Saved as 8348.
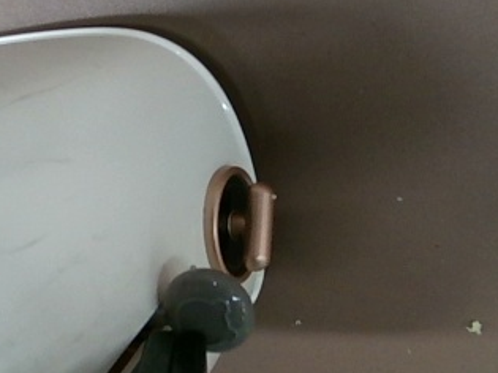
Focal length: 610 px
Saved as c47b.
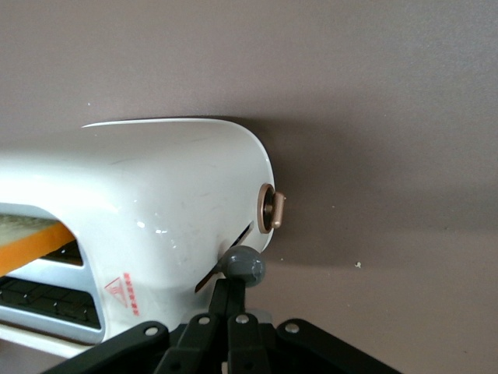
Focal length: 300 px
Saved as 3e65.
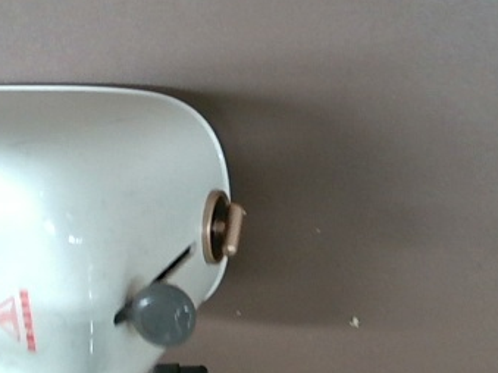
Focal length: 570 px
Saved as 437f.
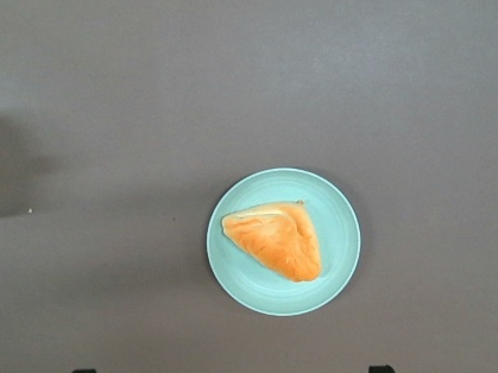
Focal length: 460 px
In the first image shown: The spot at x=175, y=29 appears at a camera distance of 23.0 cm.
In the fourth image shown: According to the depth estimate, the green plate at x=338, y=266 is 61.2 cm from the camera.
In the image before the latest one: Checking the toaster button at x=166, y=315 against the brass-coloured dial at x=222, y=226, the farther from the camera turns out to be the brass-coloured dial.
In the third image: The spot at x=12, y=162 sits 19.5 cm from the camera.
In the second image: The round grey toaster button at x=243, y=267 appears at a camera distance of 15.0 cm.
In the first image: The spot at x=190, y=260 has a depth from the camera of 18.2 cm.
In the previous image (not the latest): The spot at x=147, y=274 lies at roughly 22.4 cm from the camera.
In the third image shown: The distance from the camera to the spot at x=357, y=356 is 34.4 cm.
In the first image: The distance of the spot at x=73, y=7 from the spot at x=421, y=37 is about 13.6 cm.
